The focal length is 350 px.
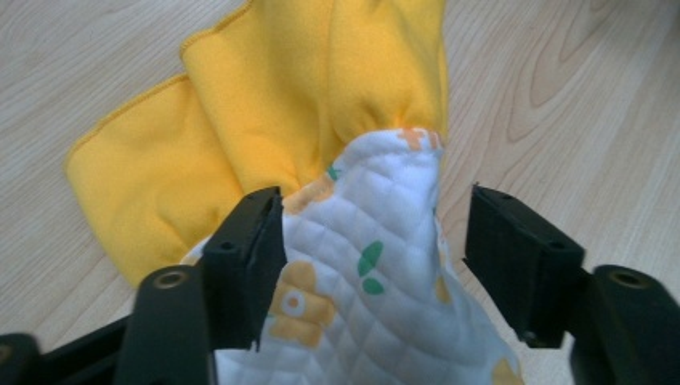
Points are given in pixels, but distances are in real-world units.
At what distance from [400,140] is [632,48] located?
0.22m

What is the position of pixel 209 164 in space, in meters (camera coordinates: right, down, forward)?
(-0.052, -0.011, 0.138)

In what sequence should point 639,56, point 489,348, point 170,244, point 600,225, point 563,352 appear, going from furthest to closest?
point 639,56
point 600,225
point 563,352
point 170,244
point 489,348

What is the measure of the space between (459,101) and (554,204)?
0.239ft

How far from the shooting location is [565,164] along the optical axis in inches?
7.27

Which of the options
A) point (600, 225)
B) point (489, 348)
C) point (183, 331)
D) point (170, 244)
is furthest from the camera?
point (600, 225)

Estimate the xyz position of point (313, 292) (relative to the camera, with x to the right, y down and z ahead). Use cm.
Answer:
(-0.8, 3.3, 11.4)

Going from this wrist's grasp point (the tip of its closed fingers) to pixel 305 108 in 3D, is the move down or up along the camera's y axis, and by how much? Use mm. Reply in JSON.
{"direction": "up", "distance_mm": 35}

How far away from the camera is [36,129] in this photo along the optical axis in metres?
0.17

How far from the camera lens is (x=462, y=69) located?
0.650 feet

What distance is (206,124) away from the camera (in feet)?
0.46

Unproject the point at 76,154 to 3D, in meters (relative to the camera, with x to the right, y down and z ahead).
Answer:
(-0.108, -0.015, 0.142)

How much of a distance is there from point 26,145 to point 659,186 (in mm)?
325

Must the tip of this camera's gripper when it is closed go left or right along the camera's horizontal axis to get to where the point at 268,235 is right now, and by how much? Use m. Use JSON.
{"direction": "left", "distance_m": 0.027}

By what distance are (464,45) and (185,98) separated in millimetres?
157

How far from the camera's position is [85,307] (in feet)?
0.48

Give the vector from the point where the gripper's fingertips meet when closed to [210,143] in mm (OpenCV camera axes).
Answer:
(-62, -26, 28)

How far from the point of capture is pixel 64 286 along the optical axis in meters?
0.15

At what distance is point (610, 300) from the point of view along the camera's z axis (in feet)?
0.19

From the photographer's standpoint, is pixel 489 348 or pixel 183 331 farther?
pixel 489 348

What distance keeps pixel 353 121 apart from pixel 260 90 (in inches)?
1.95

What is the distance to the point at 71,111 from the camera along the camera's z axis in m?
0.17

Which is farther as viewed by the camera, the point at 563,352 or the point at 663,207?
the point at 663,207

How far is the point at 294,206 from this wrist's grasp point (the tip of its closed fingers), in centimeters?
2.5

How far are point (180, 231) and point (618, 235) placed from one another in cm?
20.6

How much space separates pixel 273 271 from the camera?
0.283ft
